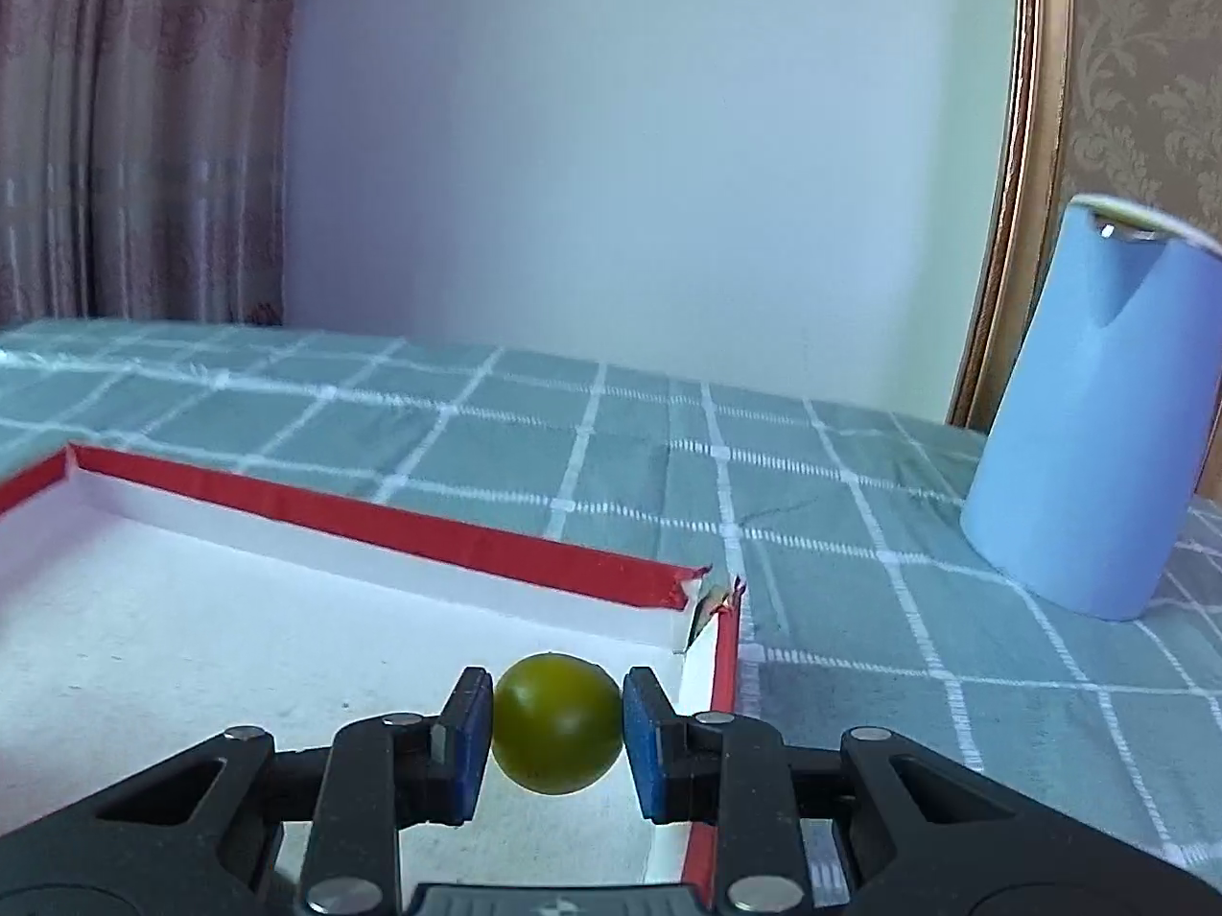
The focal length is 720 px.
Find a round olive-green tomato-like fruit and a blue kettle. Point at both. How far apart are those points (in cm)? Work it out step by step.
Round olive-green tomato-like fruit: at (555, 742), depth: about 12.6 cm
Blue kettle: at (1099, 434), depth: about 31.1 cm
Offset in the image plane: about 31.0 cm
Depth offset = 31.1 - 12.6 = 18.5 cm
Straight-line distance = sqrt(offset in the image plane^2 + depth offset^2) = sqrt(31.0^2 + 18.5^2) = 36.1 cm
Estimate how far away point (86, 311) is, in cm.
92.7
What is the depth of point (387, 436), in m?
0.432
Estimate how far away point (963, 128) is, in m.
0.772
